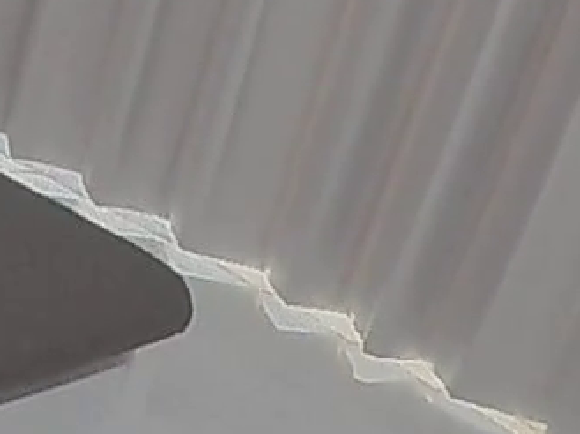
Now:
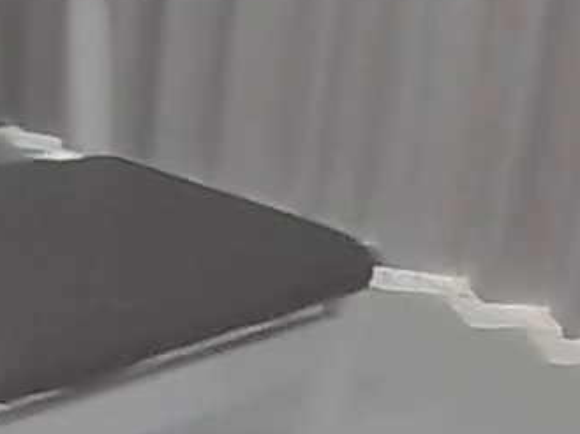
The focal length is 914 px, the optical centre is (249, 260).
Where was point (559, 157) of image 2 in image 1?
[393, 161]
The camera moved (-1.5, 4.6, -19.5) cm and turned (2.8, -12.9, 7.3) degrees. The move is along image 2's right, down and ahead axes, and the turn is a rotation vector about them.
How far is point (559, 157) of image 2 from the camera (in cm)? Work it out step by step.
In image 1: (393, 161)
Lens distortion: too large to triangulate
Depth by eye: about 164.4 cm
